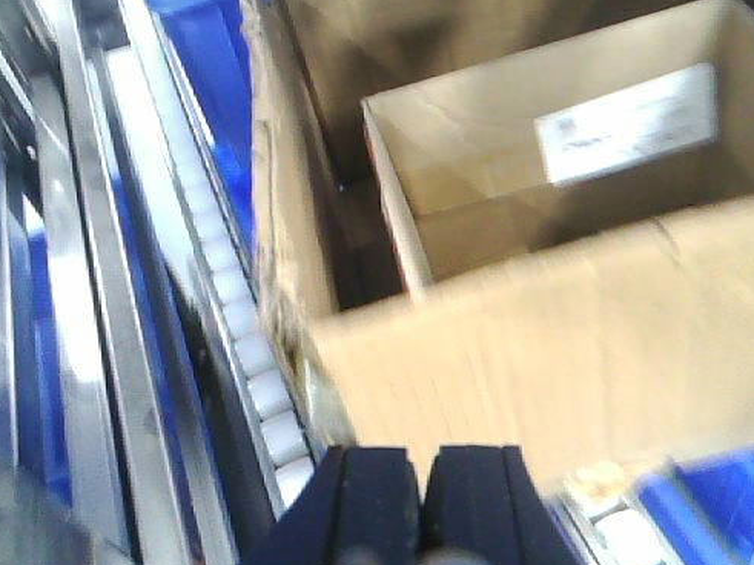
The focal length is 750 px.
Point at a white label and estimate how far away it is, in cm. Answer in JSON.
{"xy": [627, 126], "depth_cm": 42.9}
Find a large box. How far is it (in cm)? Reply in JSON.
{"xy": [673, 332], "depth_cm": 27.2}
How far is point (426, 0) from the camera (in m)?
0.490
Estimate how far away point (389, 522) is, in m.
0.094
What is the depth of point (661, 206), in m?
0.462
